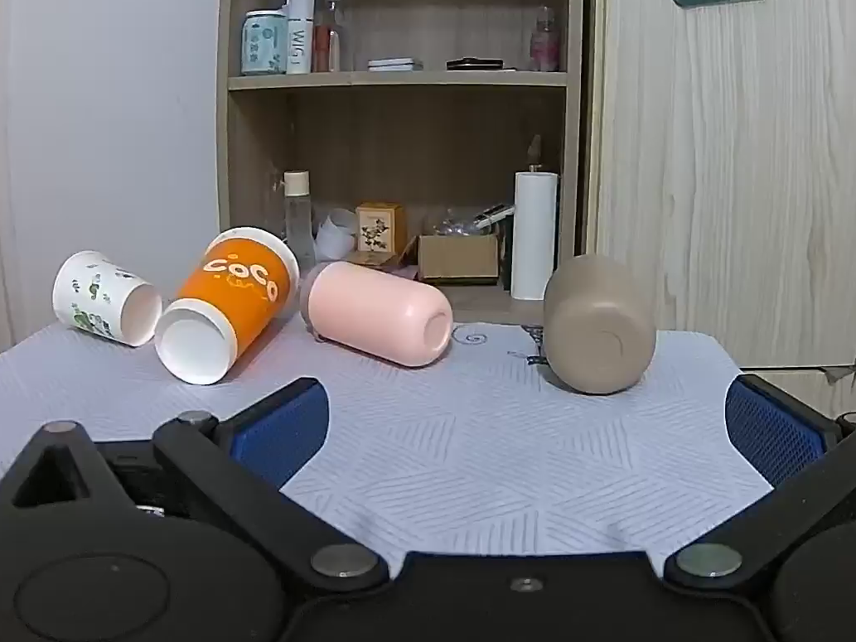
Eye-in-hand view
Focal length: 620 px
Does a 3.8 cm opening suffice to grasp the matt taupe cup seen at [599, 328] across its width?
No
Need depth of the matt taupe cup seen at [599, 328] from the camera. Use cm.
I'd estimate 38.5 cm.
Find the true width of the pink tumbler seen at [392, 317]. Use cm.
My estimate is 6.0 cm.
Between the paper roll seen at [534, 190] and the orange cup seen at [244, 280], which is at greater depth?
The paper roll sits farther back.
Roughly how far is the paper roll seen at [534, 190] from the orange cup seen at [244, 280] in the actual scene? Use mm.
It's about 488 mm.
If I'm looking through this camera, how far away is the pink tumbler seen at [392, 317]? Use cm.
About 41.8 cm from the camera.
